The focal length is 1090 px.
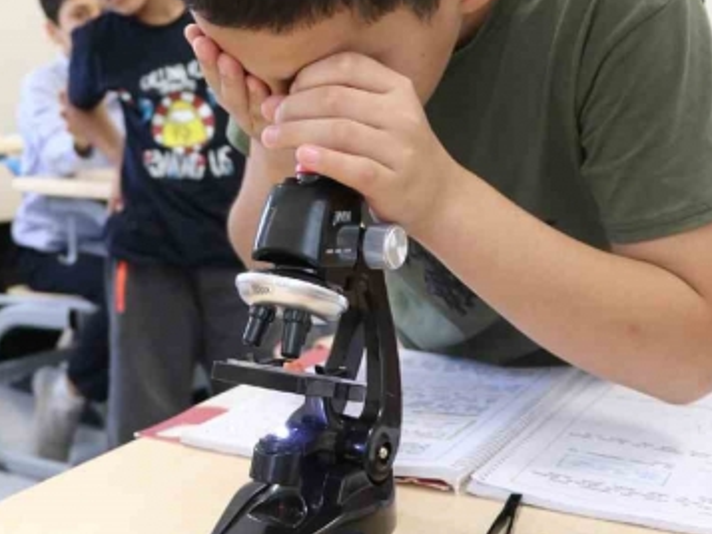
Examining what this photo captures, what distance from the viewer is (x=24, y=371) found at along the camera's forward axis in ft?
10.5

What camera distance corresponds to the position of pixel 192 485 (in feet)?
2.76

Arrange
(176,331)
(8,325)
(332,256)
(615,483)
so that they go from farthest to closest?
(8,325)
(176,331)
(615,483)
(332,256)

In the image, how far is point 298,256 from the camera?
67 centimetres

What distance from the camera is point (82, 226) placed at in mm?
3049

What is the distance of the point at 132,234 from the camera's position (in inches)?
86.1

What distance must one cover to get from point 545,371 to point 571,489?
1.02 feet

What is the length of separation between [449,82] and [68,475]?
47cm

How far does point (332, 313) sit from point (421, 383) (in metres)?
0.47

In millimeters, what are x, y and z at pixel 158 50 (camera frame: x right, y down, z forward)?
(-388, -426, 2094)

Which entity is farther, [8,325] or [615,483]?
[8,325]

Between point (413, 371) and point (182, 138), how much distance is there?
3.70 ft

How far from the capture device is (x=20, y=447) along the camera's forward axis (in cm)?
324

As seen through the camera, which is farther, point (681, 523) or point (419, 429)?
point (419, 429)

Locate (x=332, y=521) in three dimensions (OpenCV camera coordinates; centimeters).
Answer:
(-2, 16, 72)

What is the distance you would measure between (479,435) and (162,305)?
1.40m

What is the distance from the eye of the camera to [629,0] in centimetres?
88

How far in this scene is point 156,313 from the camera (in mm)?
2234

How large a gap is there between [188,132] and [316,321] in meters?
1.51

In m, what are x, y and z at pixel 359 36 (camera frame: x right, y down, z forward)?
(0.00, -0.15, 0.71)

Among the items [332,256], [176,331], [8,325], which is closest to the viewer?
[332,256]

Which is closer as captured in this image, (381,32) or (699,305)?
(381,32)

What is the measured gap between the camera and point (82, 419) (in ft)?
10.8
